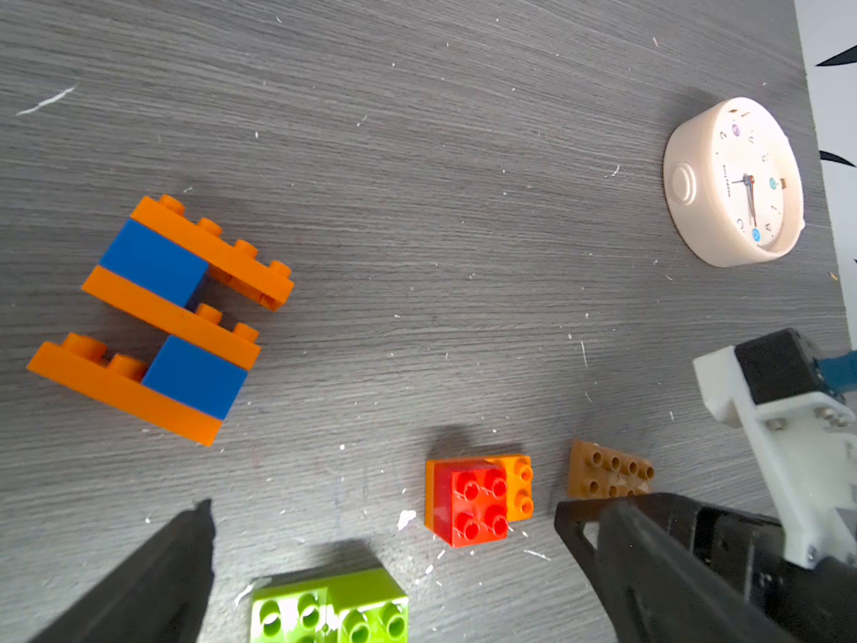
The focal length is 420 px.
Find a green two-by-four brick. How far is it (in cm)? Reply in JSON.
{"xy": [332, 622], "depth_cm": 17.5}
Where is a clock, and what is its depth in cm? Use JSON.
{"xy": [731, 171], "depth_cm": 33.8}
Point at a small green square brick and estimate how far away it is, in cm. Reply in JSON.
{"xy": [291, 610], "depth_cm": 17.9}
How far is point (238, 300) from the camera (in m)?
0.196
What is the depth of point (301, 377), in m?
0.204
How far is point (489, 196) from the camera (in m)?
0.267
